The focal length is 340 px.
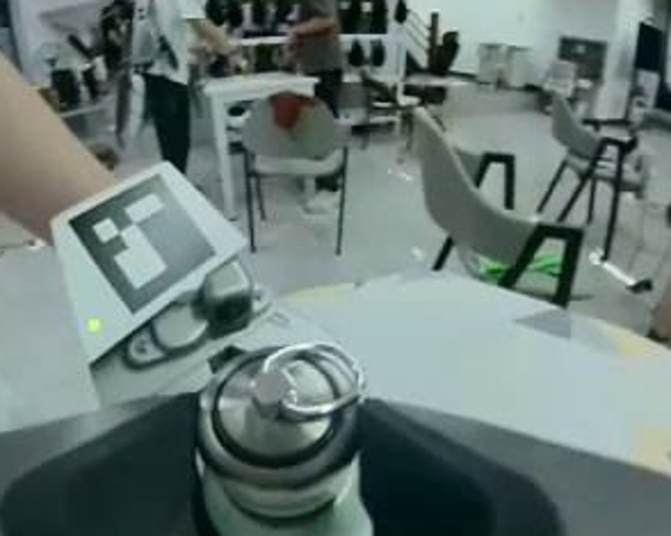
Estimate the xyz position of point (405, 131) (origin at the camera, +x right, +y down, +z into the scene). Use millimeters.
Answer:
(773, -1450, 3491)

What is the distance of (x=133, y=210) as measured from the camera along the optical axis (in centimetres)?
13.5

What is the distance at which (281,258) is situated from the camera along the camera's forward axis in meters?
1.690

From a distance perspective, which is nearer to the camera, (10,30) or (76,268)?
(76,268)

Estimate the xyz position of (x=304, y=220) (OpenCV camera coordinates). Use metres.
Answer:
(-0.180, -0.283, 2.008)

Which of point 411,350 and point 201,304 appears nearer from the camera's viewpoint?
point 201,304

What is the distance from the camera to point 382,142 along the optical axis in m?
3.352

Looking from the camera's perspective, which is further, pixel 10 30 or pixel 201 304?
pixel 10 30

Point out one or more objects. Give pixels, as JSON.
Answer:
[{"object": "lid", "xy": [279, 441]}]

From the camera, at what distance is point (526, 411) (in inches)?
9.79

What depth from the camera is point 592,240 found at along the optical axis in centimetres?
194.3

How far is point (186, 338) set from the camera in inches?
5.73

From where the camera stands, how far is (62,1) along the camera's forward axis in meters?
4.167

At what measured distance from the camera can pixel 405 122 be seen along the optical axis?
347.8 centimetres

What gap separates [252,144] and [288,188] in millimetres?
1032

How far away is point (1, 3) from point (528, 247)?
8.155 m

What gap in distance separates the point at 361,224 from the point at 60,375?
1687mm

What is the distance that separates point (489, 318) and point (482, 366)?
0.063 metres
